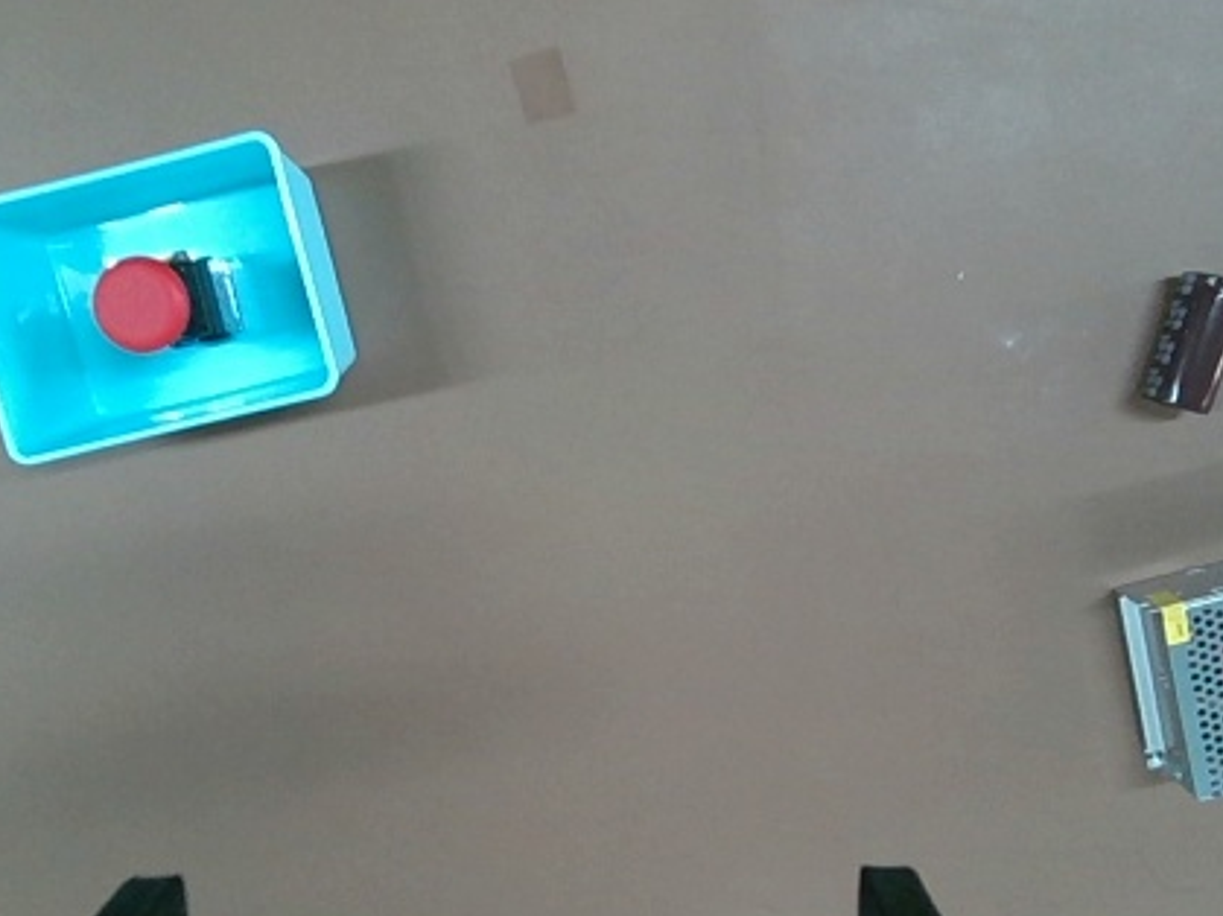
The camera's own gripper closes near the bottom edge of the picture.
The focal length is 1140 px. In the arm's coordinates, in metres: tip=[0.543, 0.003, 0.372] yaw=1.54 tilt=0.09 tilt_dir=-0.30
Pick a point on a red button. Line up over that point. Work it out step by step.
Red button: pixel (141, 299)
Where the gripper would land: (598, 461)
Gap right in the image ≈ -0.179 m
Gap up in the image ≈ 0.084 m
Image right, in the arm's axes = (cos(yaw), sin(yaw)) = (cos(1.54), sin(1.54)) = (0.031, 1.000)
Image up, in the arm's axes = (-sin(yaw), cos(yaw)) = (-1.000, 0.031)
Move = gap right * image right + gap up * image up = -0.179 * (0.031, 1.000) + 0.084 * (-1.000, 0.031) = (-0.090, -0.176) m
Goal = tip + move = (0.543, 0.003) + (-0.090, -0.176) = (0.453, -0.173) m
Length of the move = sqrt((-0.090)^2 + (-0.176)^2) = 0.198 m
Lined up before moving (within 0.02 m)? 0.198 >= 0.02, so no
